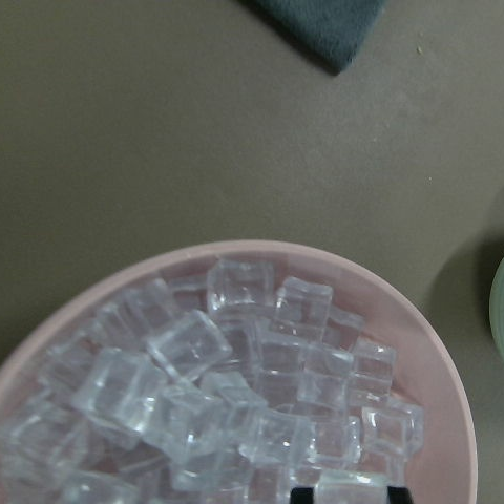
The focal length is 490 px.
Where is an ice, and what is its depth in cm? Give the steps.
Location: (193, 345)
Opposite edges: (162, 366), (216, 328)
Size in pixels = √((216 − 162)² + (366 − 328)²) = 66 px
Actual size ≈ 2.5 cm
Depth = focal length × actual size / size in pixels = 490 × 2.5 / 66 = 18.6 cm
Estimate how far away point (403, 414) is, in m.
0.230
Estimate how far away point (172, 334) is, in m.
0.190
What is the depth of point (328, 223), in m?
0.291
